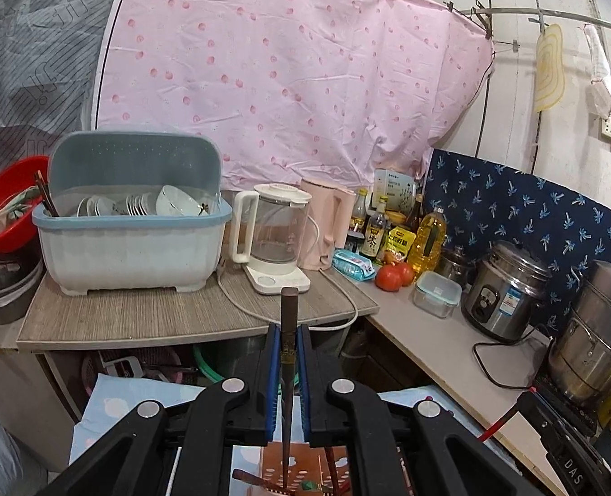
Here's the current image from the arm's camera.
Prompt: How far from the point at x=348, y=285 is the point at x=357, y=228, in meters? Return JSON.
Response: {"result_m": 0.345}

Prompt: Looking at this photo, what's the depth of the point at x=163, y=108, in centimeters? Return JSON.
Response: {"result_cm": 56.8}

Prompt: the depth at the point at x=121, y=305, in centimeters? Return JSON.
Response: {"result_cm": 44.1}

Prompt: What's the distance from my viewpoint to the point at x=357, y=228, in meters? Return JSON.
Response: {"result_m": 1.038}

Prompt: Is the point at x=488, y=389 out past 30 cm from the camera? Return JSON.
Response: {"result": true}

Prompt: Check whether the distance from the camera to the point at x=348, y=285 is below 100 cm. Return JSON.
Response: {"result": true}

